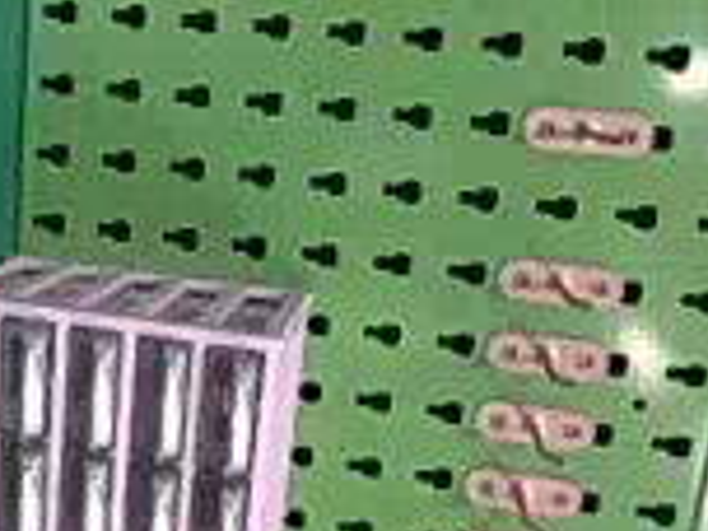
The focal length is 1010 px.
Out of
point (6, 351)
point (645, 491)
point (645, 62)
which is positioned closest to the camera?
point (6, 351)

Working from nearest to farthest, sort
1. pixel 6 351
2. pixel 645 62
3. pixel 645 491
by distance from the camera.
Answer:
pixel 6 351 < pixel 645 62 < pixel 645 491

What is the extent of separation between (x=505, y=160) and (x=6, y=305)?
0.336 m

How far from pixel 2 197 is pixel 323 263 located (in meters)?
0.231

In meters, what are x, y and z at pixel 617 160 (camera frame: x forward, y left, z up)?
(0.688, -0.163, 0.065)

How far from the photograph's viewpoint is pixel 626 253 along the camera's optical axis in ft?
2.290

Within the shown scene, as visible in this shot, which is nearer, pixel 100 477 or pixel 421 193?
pixel 100 477

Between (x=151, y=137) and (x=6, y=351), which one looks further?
(x=151, y=137)

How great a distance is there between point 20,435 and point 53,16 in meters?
0.310

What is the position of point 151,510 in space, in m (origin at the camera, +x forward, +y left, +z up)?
(0.594, 0.123, -0.149)

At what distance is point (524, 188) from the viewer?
69.5cm

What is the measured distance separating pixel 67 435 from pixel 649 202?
1.304 ft

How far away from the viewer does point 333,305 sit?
2.346 feet

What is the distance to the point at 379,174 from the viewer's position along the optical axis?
0.699 m

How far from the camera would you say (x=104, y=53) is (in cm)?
69.7

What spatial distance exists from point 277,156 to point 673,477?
34.6cm

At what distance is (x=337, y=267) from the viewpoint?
2.335 feet

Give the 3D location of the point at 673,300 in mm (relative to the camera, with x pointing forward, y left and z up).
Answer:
(700, -202, -24)

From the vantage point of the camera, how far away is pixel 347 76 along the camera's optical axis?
690 mm

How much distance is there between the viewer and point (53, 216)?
2.410ft

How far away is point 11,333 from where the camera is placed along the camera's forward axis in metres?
0.574

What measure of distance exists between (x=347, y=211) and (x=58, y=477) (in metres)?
0.267

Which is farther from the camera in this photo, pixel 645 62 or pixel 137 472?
pixel 645 62
